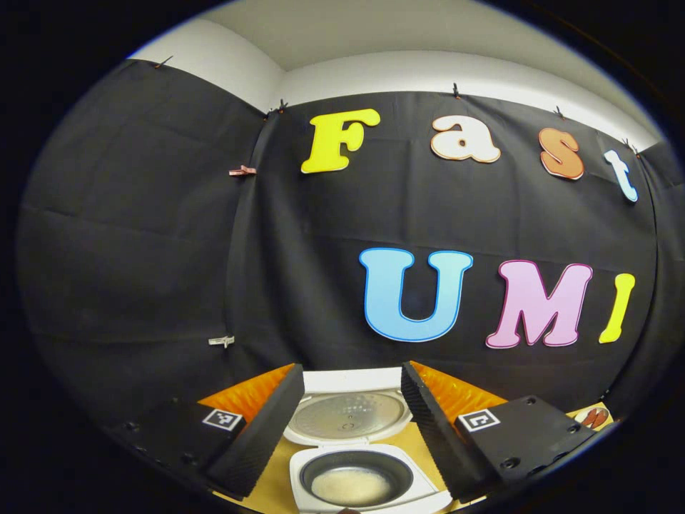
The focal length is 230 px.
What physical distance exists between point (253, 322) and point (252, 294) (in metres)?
0.114

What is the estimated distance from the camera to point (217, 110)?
64.1cm

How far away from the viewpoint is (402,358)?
1.902 ft

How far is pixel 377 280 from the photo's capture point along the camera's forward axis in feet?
2.113

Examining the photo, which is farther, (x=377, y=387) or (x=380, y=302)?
(x=380, y=302)

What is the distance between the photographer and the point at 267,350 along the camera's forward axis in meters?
0.715

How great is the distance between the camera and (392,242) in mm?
641

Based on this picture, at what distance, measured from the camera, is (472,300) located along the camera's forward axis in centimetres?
53.6

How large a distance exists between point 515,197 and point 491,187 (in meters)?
0.084

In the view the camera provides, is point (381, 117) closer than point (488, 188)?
No

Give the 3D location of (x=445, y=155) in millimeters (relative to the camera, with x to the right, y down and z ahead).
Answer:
(325, -369, 609)

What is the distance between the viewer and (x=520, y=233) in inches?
19.65

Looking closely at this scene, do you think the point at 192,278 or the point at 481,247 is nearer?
the point at 481,247

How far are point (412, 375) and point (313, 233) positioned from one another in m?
0.650

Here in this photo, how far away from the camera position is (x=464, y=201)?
1.901 feet

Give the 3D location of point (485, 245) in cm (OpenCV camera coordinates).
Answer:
(39.3, -3.7, 54.0)

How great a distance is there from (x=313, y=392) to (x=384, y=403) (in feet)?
0.396
